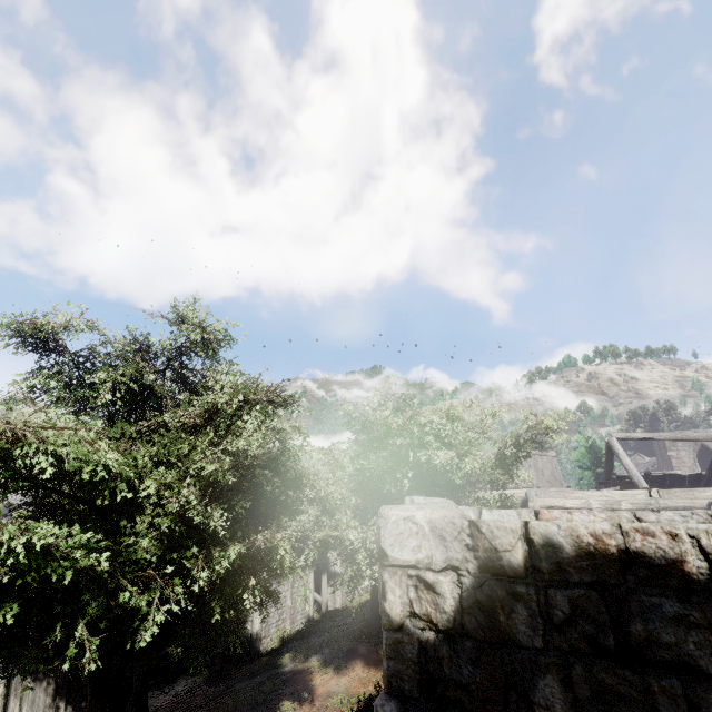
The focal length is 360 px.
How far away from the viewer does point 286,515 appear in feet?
22.5

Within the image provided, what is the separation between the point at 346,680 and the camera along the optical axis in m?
13.0

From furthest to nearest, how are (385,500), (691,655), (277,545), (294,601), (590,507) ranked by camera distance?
(294,601) > (590,507) > (385,500) > (277,545) > (691,655)

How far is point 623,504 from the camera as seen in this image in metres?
15.4

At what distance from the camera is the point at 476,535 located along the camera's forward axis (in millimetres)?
2768

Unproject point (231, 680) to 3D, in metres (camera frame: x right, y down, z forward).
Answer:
(-5.25, 13.74, 15.08)

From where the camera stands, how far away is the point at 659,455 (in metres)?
41.0

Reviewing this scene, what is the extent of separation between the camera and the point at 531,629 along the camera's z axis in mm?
2443

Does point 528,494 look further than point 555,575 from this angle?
Yes

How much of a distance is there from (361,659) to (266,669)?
438cm

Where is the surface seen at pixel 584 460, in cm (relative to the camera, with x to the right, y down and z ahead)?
(2016, 917, 3139)

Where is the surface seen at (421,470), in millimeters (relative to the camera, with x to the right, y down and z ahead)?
(2034, 3563, 11125)

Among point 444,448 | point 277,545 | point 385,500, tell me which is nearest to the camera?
point 277,545

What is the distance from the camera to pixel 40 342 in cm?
567

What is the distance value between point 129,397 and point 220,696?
1445 centimetres

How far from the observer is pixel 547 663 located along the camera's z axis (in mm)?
2348

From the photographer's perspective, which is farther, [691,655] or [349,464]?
[349,464]

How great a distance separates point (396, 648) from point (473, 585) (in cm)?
76

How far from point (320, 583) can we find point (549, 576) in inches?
1145

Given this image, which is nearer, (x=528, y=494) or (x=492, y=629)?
(x=492, y=629)

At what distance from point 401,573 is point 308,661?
1569 centimetres

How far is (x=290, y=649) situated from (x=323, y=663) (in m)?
4.27

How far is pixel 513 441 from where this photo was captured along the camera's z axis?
11469 millimetres
